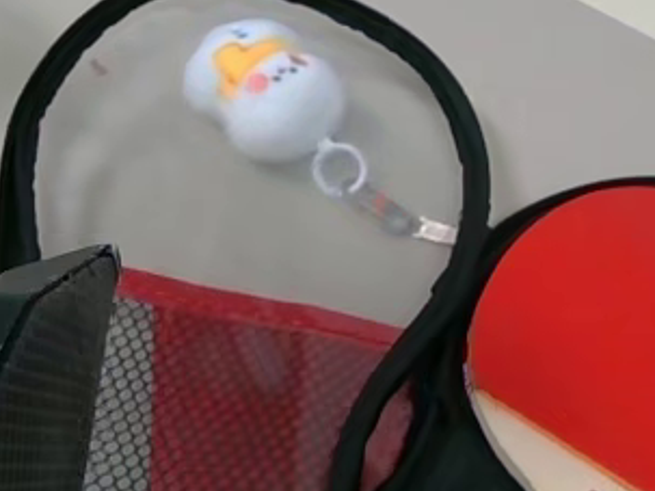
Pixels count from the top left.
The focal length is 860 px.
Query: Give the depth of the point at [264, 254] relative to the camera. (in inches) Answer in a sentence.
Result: The camera is 12.6in from the point at [264, 254].
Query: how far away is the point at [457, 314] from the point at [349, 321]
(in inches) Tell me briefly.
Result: Roughly 1.5in in a straight line.
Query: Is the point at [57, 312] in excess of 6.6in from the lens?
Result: No.
